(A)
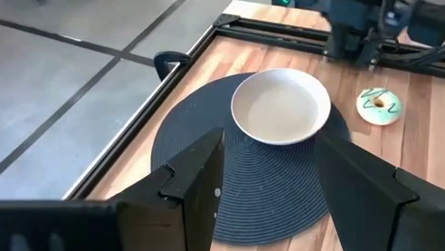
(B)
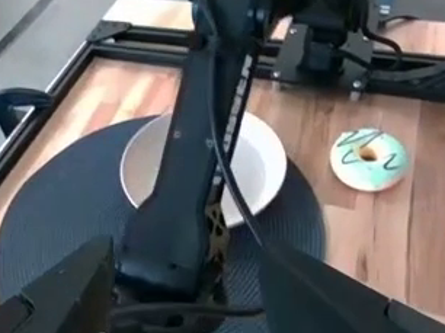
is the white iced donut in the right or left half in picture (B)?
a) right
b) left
a)
